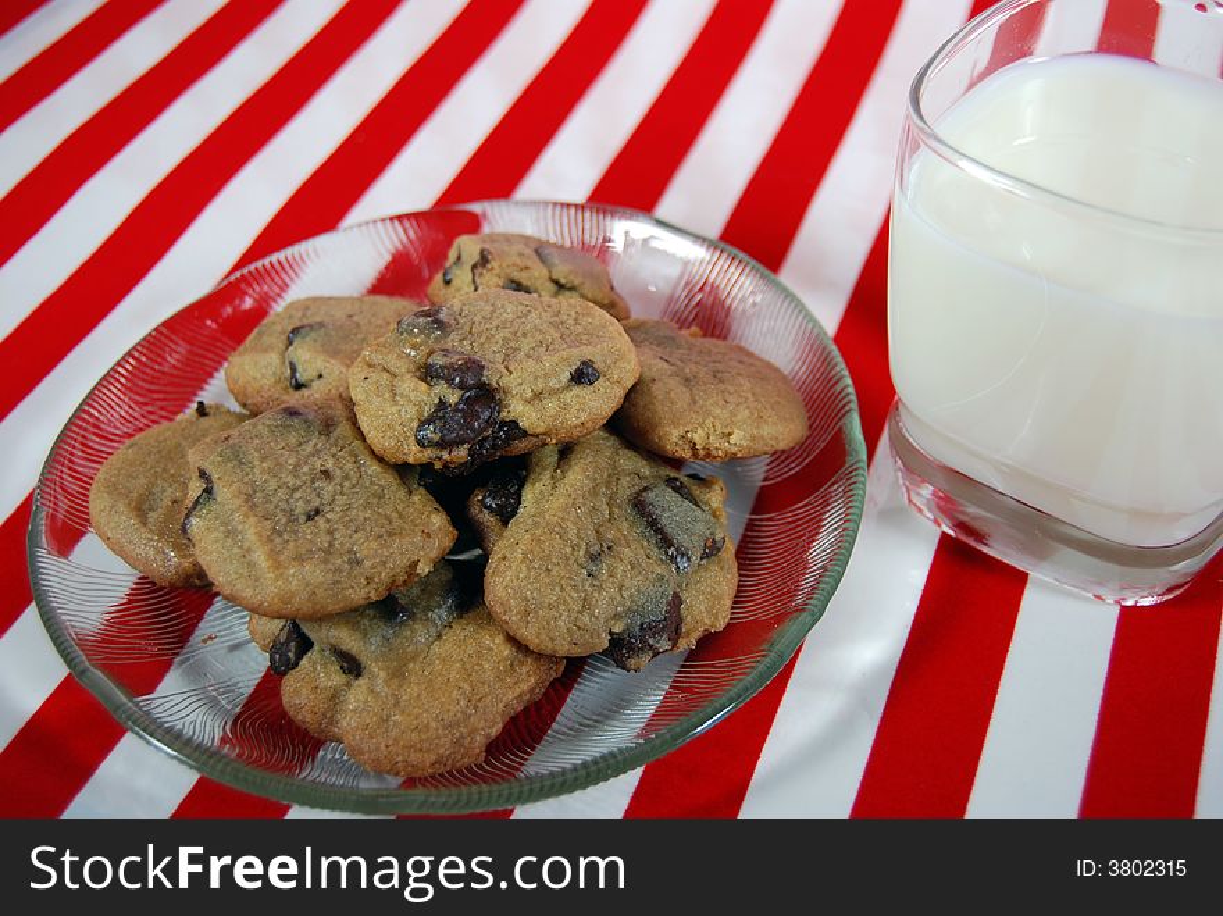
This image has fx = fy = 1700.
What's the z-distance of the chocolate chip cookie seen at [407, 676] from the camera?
35.2 centimetres

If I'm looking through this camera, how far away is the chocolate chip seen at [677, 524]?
36.8 centimetres

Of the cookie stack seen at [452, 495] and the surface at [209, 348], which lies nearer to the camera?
The cookie stack seen at [452, 495]

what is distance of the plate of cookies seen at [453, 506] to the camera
37.5 centimetres

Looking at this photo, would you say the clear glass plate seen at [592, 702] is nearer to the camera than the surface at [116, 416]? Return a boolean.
True

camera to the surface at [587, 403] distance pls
36.1 centimetres

